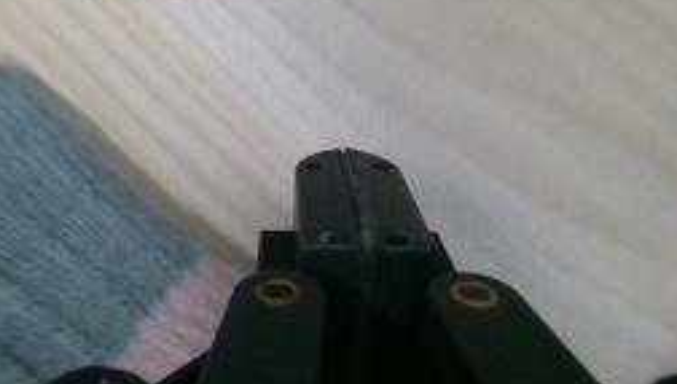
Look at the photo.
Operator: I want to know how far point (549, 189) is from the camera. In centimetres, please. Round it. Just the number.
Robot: 14
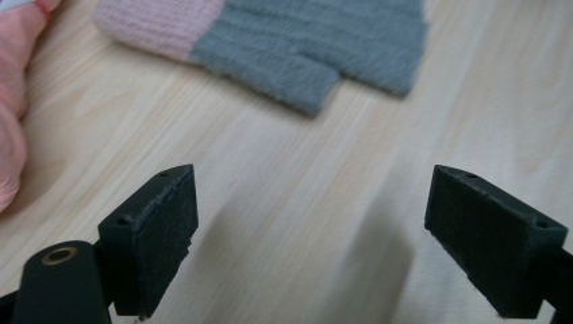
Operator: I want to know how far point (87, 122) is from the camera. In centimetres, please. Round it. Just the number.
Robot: 13
